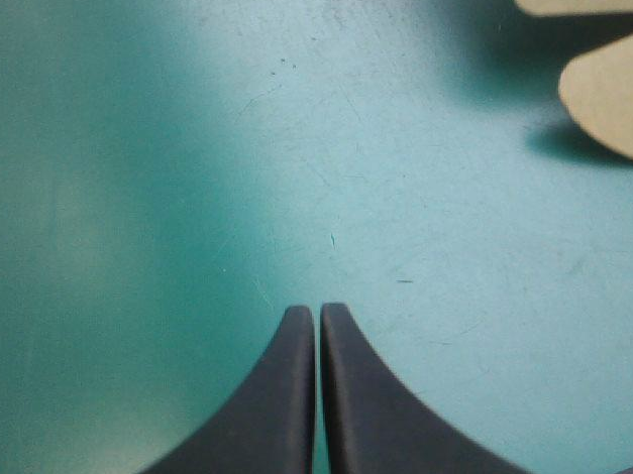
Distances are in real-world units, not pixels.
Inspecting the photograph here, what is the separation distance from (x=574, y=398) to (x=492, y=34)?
0.801 feet

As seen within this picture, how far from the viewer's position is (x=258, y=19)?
0.38 meters

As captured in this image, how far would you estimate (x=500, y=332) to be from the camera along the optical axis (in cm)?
28.0

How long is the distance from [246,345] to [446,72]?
0.23 m

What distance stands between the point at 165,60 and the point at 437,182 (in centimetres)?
22.0

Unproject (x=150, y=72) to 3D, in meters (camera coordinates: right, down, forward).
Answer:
(-0.122, -0.122, 0.364)

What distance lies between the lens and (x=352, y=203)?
12.41 inches

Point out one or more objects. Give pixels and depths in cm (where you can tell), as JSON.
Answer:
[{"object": "teal-green table cover", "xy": [296, 174], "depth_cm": 32.5}, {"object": "brown cardboard box", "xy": [600, 94]}]

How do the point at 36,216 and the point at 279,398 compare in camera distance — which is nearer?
the point at 279,398

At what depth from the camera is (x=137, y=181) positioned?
0.33 metres

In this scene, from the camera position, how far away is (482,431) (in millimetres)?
263

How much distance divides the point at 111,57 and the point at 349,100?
0.18 meters

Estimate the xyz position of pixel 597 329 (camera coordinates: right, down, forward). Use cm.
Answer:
(15.1, 4.9, 27.6)

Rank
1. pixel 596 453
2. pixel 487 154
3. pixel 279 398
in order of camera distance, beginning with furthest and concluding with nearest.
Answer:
pixel 487 154, pixel 596 453, pixel 279 398

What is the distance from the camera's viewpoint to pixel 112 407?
28.2 centimetres

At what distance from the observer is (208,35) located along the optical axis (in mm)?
373

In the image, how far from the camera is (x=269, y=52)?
0.36 meters

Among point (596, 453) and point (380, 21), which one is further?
point (380, 21)
